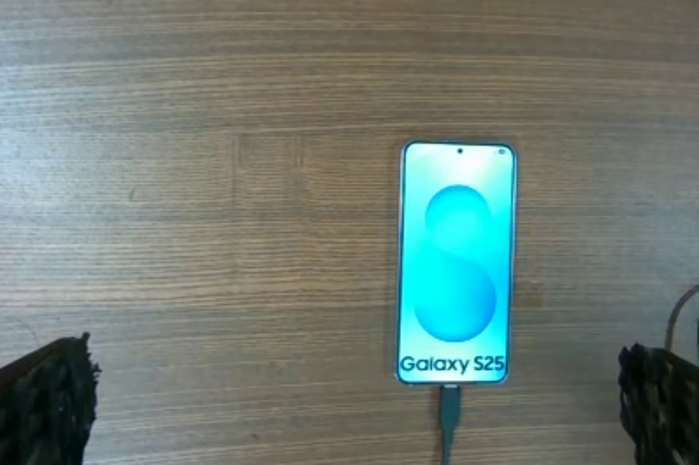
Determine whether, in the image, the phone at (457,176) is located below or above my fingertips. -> Above
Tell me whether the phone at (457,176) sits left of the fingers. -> Nope
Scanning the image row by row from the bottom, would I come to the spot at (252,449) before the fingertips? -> Yep
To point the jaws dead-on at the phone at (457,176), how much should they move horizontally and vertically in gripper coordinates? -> Right by 5.3 cm and down by 8.2 cm
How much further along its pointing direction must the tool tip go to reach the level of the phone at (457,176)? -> 23.9 cm
